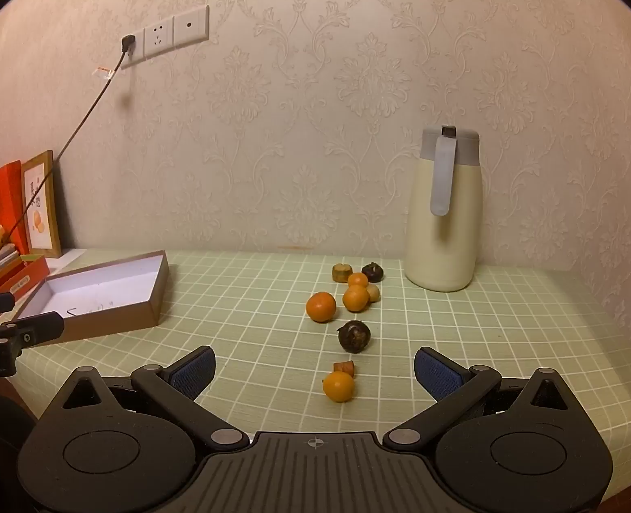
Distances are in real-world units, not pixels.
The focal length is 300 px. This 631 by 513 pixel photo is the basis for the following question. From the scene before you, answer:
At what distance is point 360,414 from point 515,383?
23.3 cm

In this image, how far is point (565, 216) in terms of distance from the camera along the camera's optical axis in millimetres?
500

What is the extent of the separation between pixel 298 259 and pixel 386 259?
0.178m

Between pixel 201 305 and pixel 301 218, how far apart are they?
27.0 centimetres

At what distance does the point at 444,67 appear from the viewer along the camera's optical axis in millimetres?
450

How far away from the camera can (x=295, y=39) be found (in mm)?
476

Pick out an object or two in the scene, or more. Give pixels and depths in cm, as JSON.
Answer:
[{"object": "green checked cloth", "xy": [243, 304], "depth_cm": 47.1}, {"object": "small round orange fruit", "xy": [337, 386], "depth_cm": 28.6}, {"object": "larger orange mandarin", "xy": [321, 306], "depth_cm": 41.1}, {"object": "little brown-orange chunk", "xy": [343, 367], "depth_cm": 31.9}]

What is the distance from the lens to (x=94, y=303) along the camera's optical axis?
1.541ft

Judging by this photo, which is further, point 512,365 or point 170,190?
point 170,190

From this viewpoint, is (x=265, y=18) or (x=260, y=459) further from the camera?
(x=265, y=18)

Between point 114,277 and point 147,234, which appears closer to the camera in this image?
point 114,277

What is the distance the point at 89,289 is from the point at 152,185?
0.288 m

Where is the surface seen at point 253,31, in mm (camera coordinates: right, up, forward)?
(-121, 452, 477)

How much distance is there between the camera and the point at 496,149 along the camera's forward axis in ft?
1.609

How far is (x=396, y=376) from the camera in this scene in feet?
1.061

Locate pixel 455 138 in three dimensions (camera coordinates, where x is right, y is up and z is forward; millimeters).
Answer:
(204, 175, 389)

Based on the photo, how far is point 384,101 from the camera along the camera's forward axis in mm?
503

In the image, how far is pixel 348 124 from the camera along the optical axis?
533mm
